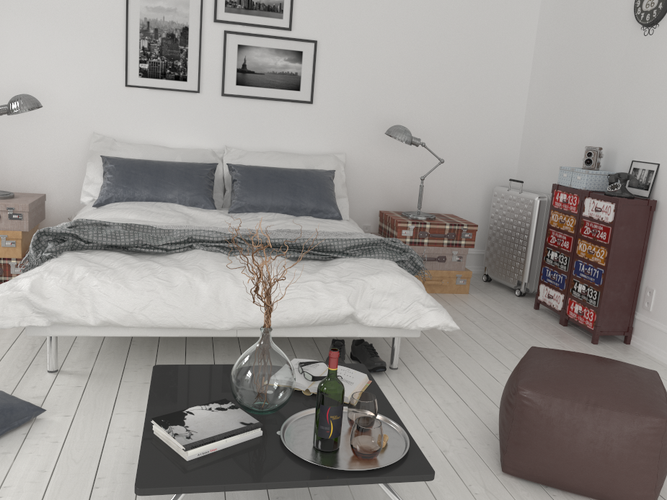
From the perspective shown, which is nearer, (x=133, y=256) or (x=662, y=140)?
(x=133, y=256)

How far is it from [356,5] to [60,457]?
158 inches

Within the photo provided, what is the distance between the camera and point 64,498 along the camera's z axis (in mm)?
2059

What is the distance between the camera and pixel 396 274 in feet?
10.7

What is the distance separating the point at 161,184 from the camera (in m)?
4.41

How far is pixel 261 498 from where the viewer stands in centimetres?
214

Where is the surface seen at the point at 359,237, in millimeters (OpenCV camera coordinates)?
(158, -77, 3885)

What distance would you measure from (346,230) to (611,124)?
1971mm

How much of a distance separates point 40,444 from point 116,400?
426mm

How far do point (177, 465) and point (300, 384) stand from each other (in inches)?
23.6

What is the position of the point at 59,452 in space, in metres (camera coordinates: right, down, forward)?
(-1.00, 0.74, 2.33)

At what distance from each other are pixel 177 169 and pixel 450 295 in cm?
225

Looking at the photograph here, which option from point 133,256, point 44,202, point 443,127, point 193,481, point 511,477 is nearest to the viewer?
point 193,481

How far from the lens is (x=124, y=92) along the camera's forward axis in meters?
4.84

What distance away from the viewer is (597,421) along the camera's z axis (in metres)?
2.20

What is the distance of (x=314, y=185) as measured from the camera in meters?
4.69

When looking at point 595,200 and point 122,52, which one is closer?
point 595,200

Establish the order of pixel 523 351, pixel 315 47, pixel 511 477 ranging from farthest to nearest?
pixel 315 47 > pixel 523 351 > pixel 511 477

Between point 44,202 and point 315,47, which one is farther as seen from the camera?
point 315,47

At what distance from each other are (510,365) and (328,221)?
5.47ft

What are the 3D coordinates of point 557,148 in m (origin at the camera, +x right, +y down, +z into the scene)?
(1.76, -0.81, 5.04)

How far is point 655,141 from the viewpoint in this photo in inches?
156

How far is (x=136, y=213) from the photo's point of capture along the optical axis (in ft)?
13.6
